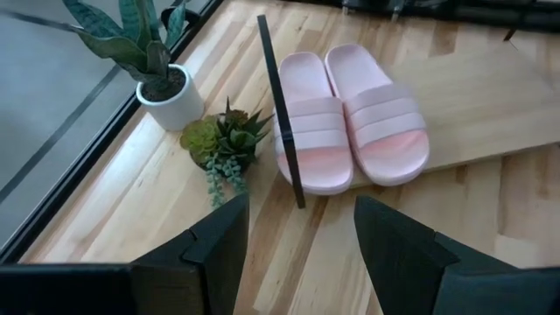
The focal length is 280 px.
For point (391, 42) and point (159, 203), how much farther from the camera is the first in centimetres? Number only. 12.5
Estimate the distance that separates point (391, 42) and point (466, 136). (Unit: centimetres) Number only. 27.6
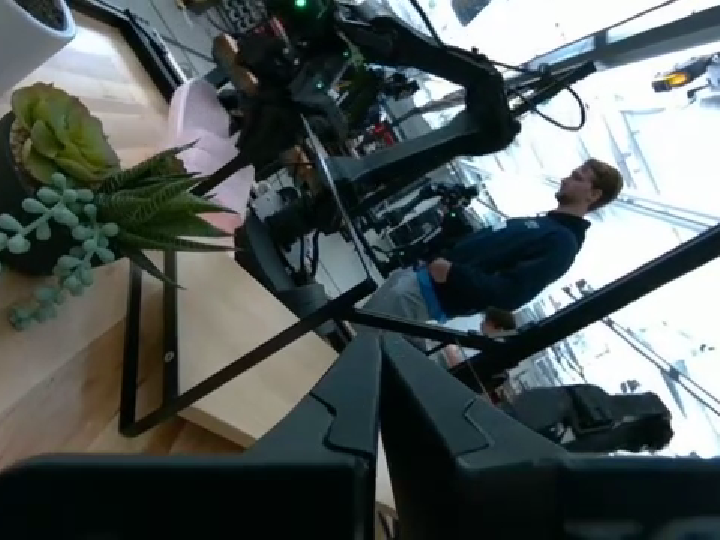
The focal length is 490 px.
For point (663, 203) and point (123, 452), how much farther from the camera is the first in centimetres? Number only. 362.1
Estimate the distance that separates point (663, 203) and point (123, 452). (Unit: centimetres) Number only. 447.0
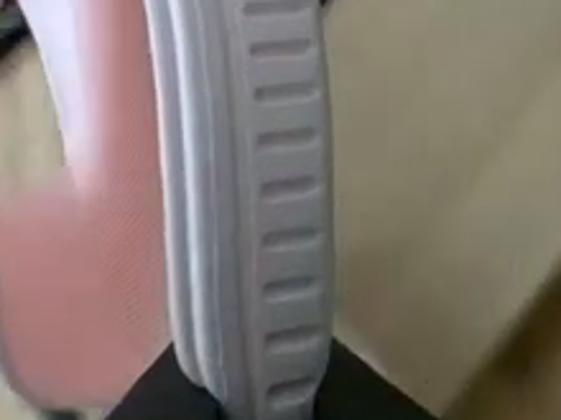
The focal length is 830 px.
For point (103, 238) and point (141, 385), how much farther from the camera is the first in centimetres? Number only. 6.2
Estimate the distance that separates point (72, 253) and point (253, 243). (Unit: centimetres) Number only. 7.2
